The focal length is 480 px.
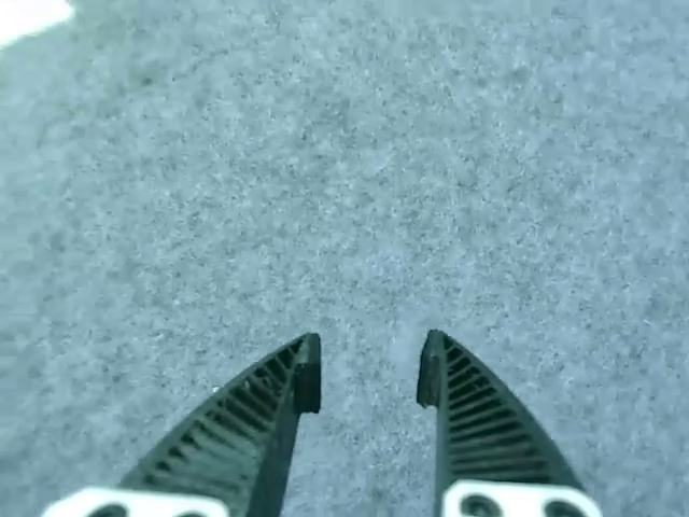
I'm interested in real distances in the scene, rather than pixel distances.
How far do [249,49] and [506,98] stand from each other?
0.119 m

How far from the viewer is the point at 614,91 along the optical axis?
0.239 meters

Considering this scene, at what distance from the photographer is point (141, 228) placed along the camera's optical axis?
17.8cm

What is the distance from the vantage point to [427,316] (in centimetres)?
18.5

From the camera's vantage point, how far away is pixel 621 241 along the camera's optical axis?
211 mm

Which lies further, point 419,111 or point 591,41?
point 591,41

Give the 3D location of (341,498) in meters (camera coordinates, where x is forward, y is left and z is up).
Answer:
(0.160, 0.005, -0.078)

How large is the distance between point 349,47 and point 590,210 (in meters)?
0.130

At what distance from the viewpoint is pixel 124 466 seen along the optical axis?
15.3 centimetres

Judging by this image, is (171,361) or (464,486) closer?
(464,486)

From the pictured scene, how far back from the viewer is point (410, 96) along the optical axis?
21.8 cm

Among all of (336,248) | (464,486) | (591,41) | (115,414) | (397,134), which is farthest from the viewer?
(591,41)

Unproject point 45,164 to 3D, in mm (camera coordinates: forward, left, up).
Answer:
(181, 116, 35)

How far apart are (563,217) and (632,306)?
46mm

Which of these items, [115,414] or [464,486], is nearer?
[464,486]

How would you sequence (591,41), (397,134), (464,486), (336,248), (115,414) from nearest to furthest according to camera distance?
(464,486), (115,414), (336,248), (397,134), (591,41)

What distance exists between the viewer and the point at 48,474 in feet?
0.489

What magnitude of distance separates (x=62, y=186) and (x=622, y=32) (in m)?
0.274

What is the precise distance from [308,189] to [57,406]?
11.4 centimetres

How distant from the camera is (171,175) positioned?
188mm

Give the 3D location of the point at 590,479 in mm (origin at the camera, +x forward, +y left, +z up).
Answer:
(175, -84, -79)

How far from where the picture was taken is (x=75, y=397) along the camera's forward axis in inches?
6.19

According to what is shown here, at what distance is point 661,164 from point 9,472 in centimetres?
28.4
